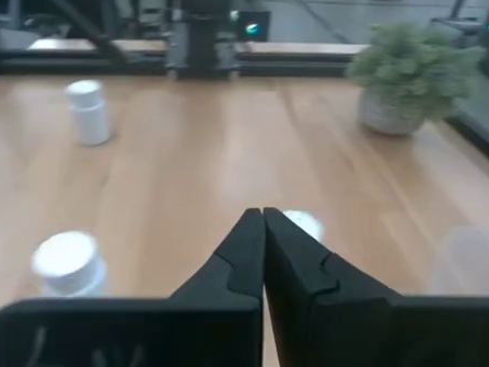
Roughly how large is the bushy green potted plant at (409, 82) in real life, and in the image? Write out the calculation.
Actual size ≈ 13.0 cm
Endpoints: (351, 63), (456, 98)
Apparent size = √((456 - 351)² + (98 - 63)²) = 111 px
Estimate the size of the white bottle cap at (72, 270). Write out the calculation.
Actual size ≈ 4.1 cm
Endpoints: (52, 236), (84, 290)
Apparent size = √((84 - 52)² + (290 - 236)²) = 63 px
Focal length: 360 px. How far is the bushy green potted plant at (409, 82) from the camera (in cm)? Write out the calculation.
Distance from the camera = focal length × actual size / apparent size = 360 × 13.0 / 111 = 42.2 cm
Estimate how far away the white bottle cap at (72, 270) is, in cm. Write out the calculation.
Distance from the camera = focal length × actual size / apparent size = 360 × 4.1 / 63 = 23.4 cm
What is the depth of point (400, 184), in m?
0.407
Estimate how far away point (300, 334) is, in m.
0.070
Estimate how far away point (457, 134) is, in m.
0.508
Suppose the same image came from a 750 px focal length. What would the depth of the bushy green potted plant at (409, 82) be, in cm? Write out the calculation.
Distance from the camera = focal length × actual size / apparent size = 750 × 13.0 / 111 = 87.8 cm
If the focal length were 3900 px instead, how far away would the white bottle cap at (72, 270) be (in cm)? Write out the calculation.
Distance from the camera = focal length × actual size / apparent size = 3900 × 4.1 / 63 = 253.8 cm
